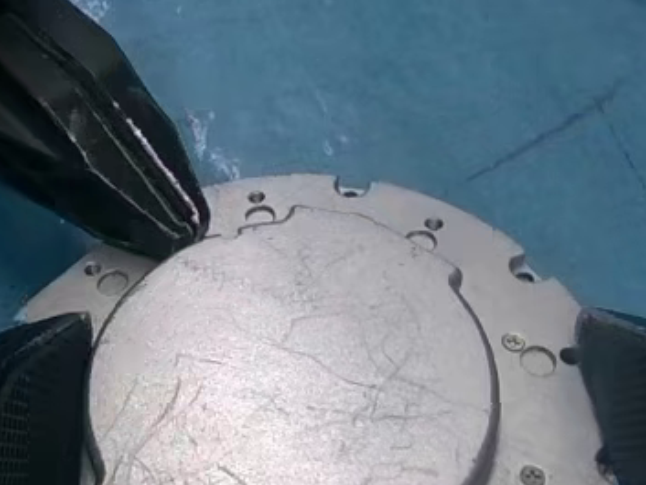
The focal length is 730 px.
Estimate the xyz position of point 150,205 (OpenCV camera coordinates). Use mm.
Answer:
(-27, -6, 113)

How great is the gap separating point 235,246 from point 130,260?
0.02m

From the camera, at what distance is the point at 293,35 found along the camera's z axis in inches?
9.36

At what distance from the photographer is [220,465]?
86 millimetres

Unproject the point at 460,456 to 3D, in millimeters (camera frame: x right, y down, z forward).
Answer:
(17, 26, 90)

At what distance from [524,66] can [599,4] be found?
0.05 metres

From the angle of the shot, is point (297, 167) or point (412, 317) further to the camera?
point (297, 167)

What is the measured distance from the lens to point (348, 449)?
3.50 inches

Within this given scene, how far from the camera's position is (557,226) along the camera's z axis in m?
0.19

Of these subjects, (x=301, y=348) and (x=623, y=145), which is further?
(x=623, y=145)

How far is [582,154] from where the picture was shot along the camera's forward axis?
0.682ft

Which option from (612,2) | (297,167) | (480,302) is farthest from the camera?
(612,2)

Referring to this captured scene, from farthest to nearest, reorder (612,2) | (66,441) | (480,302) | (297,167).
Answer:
(612,2), (297,167), (480,302), (66,441)

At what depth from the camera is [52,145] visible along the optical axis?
4.41 inches

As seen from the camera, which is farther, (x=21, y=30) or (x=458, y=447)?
(x=21, y=30)

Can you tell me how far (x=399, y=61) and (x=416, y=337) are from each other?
0.15 meters

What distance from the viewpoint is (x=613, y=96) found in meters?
0.23

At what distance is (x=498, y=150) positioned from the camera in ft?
0.68

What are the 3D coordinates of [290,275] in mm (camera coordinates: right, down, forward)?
(-5, 5, 103)

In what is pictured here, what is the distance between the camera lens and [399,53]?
0.23 m

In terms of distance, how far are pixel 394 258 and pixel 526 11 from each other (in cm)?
17.5

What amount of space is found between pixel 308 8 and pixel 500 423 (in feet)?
0.60
